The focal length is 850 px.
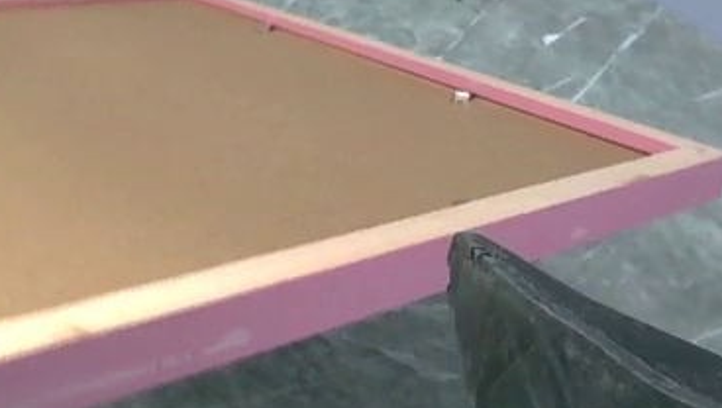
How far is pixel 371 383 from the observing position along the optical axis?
50.9 centimetres

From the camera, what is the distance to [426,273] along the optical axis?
10.45 inches

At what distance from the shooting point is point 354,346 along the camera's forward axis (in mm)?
520

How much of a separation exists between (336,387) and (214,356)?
0.295 meters

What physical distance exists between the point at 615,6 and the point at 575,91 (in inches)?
3.91

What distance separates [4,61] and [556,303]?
39.1 cm

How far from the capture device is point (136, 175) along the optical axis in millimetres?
304

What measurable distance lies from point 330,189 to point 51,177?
101 mm

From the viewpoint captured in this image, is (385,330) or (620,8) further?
(620,8)

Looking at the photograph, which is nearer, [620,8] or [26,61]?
[26,61]

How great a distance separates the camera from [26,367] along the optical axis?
183 mm

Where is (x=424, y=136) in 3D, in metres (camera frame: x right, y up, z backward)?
(0.026, 0.030, -0.378)

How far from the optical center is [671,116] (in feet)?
2.085

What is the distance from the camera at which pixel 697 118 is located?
635 mm

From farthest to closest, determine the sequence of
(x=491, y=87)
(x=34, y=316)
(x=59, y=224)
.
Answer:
(x=491, y=87) > (x=59, y=224) > (x=34, y=316)

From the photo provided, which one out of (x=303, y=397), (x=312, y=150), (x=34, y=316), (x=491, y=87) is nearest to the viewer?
(x=34, y=316)

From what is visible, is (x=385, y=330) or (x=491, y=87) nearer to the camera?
(x=491, y=87)

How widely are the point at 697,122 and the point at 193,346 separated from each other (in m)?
0.509

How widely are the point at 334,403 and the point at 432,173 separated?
21.2 centimetres

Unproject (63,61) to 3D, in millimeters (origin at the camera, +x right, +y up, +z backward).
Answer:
(-161, 77, -441)

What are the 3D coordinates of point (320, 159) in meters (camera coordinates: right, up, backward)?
(-0.017, 0.018, -0.338)

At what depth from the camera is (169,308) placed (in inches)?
8.14

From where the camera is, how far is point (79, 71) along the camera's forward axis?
16.81 inches
